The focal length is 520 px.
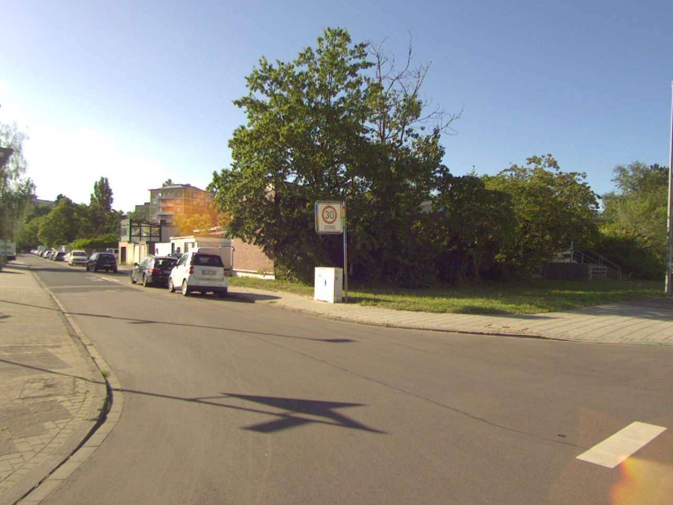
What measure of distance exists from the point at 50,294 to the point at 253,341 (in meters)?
11.1

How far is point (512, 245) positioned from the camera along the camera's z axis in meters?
23.7

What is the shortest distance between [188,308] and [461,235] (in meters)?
12.7

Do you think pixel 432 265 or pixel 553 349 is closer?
pixel 553 349

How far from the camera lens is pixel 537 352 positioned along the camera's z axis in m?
8.75

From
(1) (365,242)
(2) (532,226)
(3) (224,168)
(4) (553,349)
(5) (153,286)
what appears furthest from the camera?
(2) (532,226)

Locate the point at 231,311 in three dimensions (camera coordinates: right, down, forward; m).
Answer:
(-2.68, 1.46, 13.02)

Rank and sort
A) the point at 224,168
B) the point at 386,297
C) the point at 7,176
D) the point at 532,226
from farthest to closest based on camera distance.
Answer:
the point at 7,176, the point at 532,226, the point at 224,168, the point at 386,297

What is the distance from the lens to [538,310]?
14.2 m

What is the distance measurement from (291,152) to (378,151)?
181 inches

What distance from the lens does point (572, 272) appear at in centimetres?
3326

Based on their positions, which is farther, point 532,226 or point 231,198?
point 532,226

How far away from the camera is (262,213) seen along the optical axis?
20.4 meters

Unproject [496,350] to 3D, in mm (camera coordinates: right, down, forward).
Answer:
(2579, 1539, 8786)

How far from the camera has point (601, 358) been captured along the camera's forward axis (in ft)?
27.9

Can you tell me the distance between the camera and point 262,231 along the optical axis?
66.2 feet

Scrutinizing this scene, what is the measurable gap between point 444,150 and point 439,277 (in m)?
5.46

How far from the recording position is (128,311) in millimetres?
12373

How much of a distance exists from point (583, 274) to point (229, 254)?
69.2 feet

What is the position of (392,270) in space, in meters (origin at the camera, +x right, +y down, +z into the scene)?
(2.66, 0.85, 25.69)

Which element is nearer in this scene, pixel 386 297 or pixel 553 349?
pixel 553 349

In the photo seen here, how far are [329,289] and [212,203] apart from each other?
8951 millimetres

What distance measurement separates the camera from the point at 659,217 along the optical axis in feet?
111
